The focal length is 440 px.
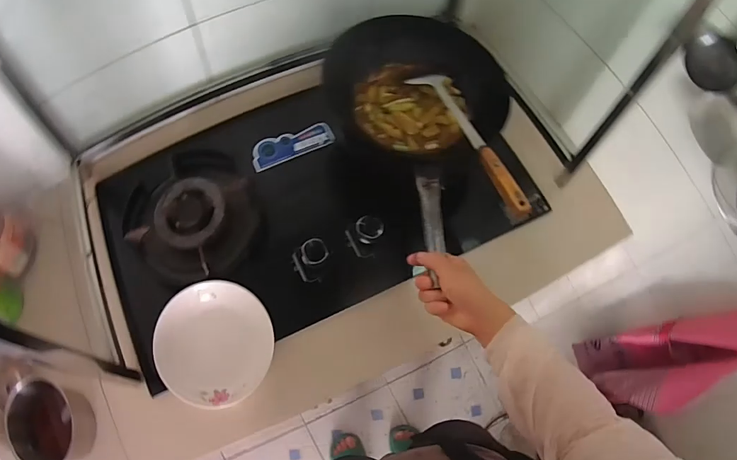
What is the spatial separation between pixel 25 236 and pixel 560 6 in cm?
106.2

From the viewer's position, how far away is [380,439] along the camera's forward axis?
128.6 centimetres

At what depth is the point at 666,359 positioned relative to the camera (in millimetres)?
663

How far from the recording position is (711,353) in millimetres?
572

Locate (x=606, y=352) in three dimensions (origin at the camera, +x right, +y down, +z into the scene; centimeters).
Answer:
(55.5, 26.7, 87.7)

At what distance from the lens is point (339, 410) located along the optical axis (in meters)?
1.291

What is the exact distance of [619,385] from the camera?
760 mm

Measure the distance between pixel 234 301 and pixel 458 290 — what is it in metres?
0.300

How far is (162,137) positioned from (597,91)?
794 mm

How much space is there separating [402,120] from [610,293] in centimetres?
60.6

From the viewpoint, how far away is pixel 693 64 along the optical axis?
0.457 m

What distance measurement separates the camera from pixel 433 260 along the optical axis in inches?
21.09

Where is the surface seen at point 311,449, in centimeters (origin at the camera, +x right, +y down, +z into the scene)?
(-18.5, 69.4, 125.6)

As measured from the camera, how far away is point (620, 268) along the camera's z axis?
819 millimetres

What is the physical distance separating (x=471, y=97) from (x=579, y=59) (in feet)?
2.660

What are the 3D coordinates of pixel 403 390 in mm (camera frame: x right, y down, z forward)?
(106, 480, 1245)

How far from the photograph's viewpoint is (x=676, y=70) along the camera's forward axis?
477 millimetres
